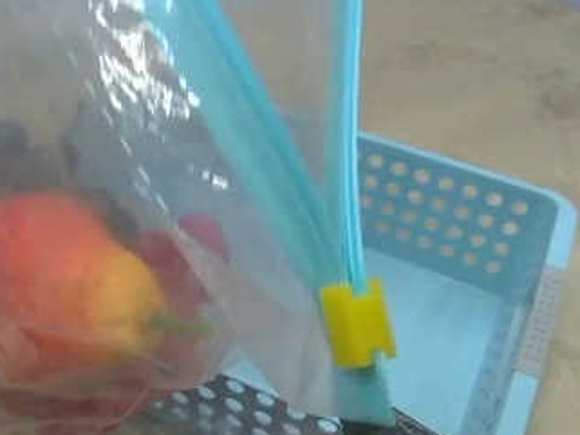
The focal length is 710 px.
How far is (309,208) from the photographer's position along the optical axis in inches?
4.40

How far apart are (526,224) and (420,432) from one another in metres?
0.34

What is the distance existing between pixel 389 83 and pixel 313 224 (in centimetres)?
58.7

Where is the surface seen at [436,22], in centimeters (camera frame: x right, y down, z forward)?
(14.9, -20.1, 78.5)

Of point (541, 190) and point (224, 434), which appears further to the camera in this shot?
point (541, 190)

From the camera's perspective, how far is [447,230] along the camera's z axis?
18.39 inches

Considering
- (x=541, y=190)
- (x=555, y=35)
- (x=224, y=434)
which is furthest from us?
(x=555, y=35)

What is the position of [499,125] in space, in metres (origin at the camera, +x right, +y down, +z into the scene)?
(0.176, -0.077, 0.642)

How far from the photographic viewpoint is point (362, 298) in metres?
0.11

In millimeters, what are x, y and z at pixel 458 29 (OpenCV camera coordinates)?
(169, -191, 777)

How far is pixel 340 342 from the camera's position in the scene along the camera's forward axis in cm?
11.4

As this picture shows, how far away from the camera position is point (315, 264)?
11.3cm

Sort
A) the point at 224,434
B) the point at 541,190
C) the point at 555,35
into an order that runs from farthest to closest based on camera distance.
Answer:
the point at 555,35 > the point at 541,190 > the point at 224,434

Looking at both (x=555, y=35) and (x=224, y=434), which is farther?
(x=555, y=35)

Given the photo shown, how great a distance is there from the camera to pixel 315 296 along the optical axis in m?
0.12

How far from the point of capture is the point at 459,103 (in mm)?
662

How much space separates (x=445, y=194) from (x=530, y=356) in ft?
0.48

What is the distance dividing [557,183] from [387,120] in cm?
14.4

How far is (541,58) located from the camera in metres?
0.74

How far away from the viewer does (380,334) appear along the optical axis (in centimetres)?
11.3

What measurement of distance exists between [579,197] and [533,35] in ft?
0.88

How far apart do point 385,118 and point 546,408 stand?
29.9 cm
